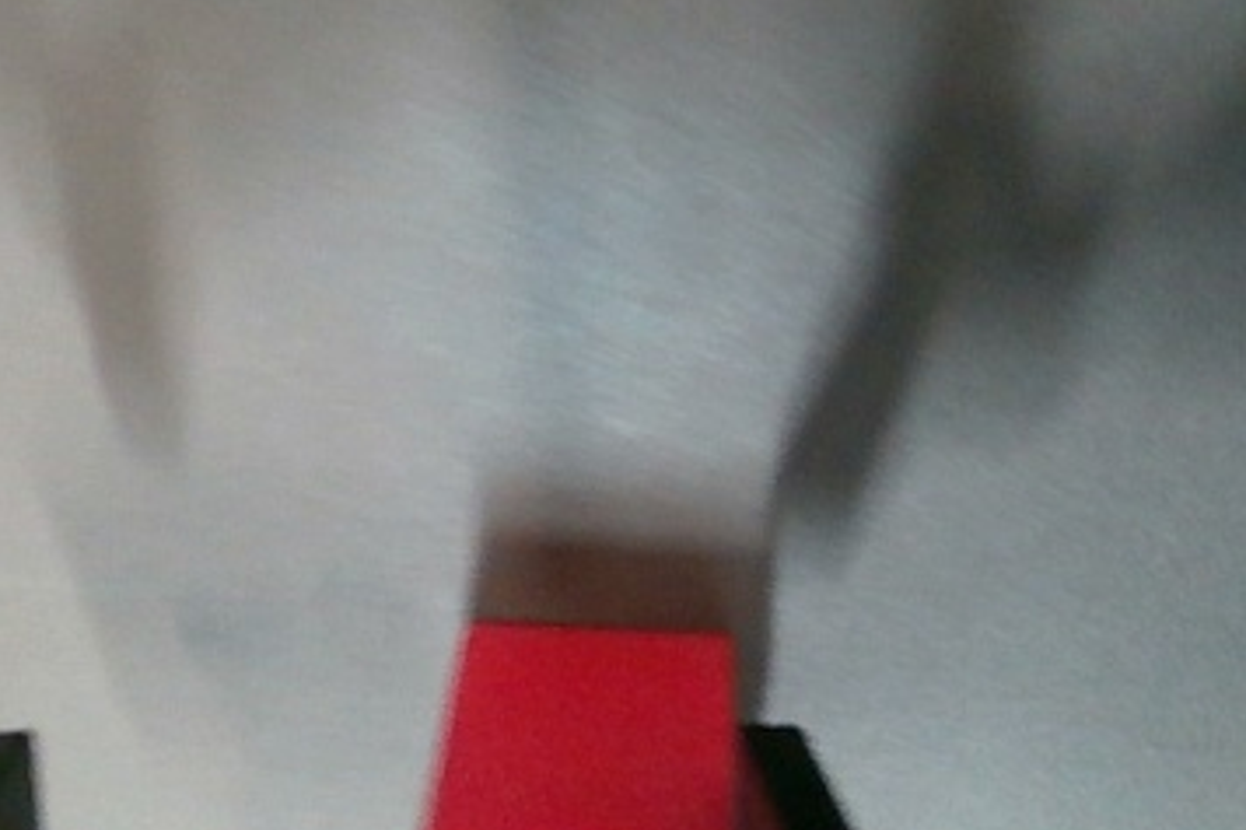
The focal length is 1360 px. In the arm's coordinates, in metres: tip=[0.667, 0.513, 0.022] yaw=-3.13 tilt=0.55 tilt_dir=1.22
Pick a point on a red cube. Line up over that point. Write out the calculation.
Red cube: at (582, 828)
Where the gripper would land: (438, 593)
Error right in the picture ≈ 0.025 m
Error up in the picture ≈ 0.007 m, after correcting for the viewing angle (in raw pixels, the point is below the landing spot)
Picture right, in the arm's axes = (cos(yaw), sin(yaw)) = (cos(-3.13), sin(-3.13)) = (-1.000, -0.012)
Picture up, in the arm's axes = (-sin(yaw), cos(yaw)) = (0.012, -1.000)
Move = error right * picture right + error up * picture up = 0.025 * (-1.000, -0.012) + 0.007 * (0.012, -1.000) = (-0.025, -0.007) m
Target = tip + move = (0.667, 0.513) + (-0.025, -0.007) = (0.642, 0.506) m
Length of the move = sqrt((-0.025)^2 + (-0.007)^2) = 0.026 m
Lined up before moving (within 0.02 m)? 0.026 >= 0.02, so no
